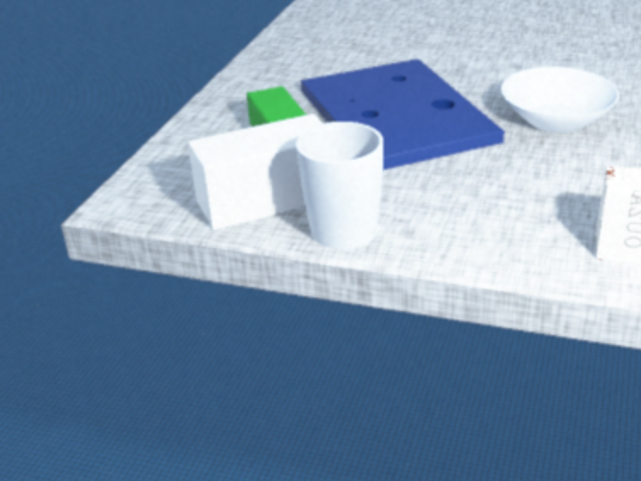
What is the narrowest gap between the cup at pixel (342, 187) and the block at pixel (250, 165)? 13 mm
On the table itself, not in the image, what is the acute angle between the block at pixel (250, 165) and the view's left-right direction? 22 degrees
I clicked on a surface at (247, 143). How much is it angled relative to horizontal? 0 degrees
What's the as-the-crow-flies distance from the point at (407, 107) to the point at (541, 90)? 109 mm
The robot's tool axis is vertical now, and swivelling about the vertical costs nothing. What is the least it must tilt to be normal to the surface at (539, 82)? 49 degrees
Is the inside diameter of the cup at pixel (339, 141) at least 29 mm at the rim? yes
